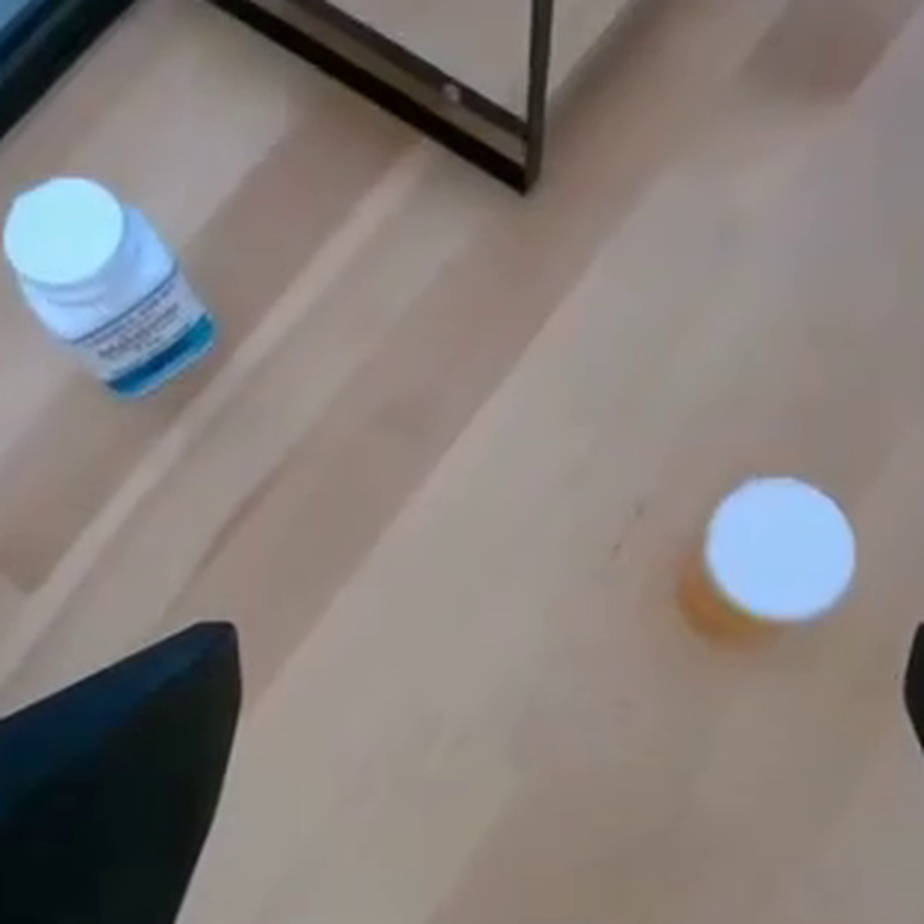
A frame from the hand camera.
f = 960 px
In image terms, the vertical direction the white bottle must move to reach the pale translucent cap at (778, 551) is down.
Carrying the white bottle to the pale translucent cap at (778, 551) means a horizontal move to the right in the frame.
